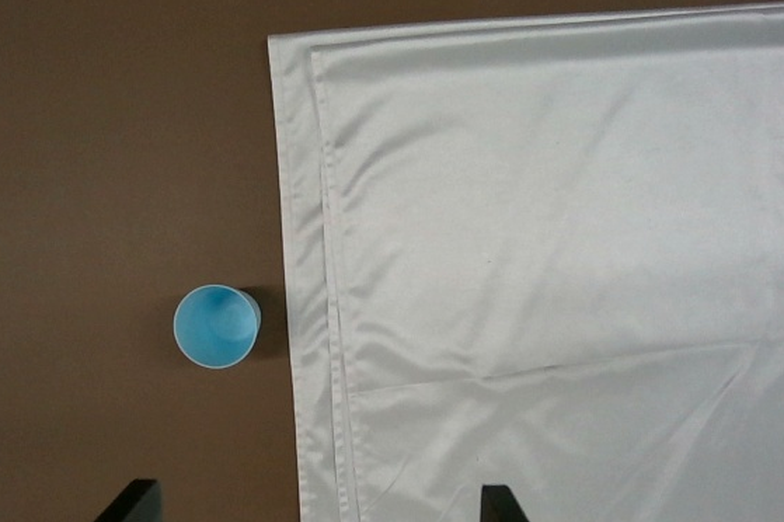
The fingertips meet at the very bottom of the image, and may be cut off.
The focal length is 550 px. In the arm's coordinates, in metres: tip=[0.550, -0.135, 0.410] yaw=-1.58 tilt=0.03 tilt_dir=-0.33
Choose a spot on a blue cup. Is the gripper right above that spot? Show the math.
Blue cup: pixel (216, 319)
Spot straight below the gripper: (344, 338)
Gap right in the picture: about -0.134 m
Gap up in the picture: about 0.024 m
Picture right, in the arm's axes = (cos(yaw), sin(yaw)) = (cos(-1.58), sin(-1.58)) = (-0.009, -1.000)
Picture up, in the arm's axes = (-sin(yaw), cos(yaw)) = (1.000, -0.009)
Move = gap right * picture right + gap up * picture up = -0.134 * (-0.009, -1.000) + 0.024 * (1.000, -0.009) = (0.025, 0.134) m
Target = tip + move = (0.550, -0.135) + (0.025, 0.134) = (0.575, -0.001) m
Length of the move = sqrt(0.025^2 + 0.134^2) = 0.136 m
Lined up (within 0.02 m)? 0.136 >= 0.02, so no
